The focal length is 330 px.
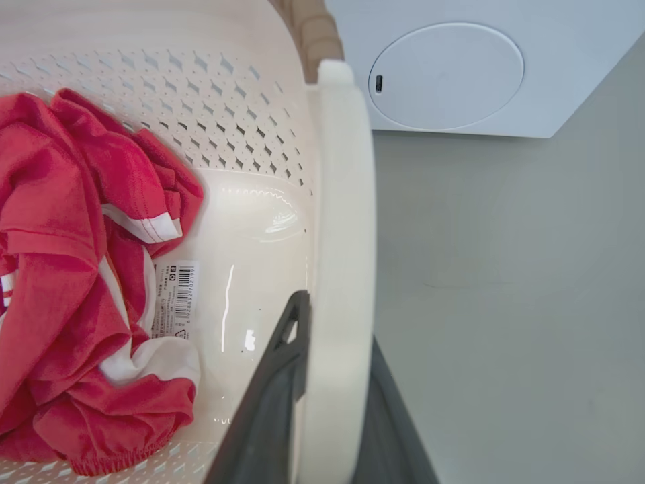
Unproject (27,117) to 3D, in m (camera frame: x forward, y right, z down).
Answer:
(0.167, -0.150, -0.064)

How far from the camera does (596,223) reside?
201mm

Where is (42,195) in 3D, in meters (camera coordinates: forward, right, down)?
(0.150, -0.129, -0.021)

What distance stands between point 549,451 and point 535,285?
97 mm

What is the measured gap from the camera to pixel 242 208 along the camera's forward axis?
0.204 m

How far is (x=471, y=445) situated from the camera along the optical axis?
191 millimetres

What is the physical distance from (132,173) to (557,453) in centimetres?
28.4

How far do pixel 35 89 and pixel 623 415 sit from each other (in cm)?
36.9

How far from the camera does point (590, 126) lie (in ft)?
0.707

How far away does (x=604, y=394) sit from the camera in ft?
0.597

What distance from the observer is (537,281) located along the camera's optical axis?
0.660 feet

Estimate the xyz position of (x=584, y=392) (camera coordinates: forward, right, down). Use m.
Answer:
(0.184, 0.152, 0.087)

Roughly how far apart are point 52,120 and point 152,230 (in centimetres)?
7.1

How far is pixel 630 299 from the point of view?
0.190 meters

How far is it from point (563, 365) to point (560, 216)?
0.294ft

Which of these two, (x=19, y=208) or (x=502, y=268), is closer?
(x=19, y=208)

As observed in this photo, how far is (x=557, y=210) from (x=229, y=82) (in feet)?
0.665

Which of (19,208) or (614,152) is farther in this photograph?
(614,152)

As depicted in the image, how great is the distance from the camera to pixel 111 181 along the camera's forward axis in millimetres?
171

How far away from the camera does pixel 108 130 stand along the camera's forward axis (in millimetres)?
181
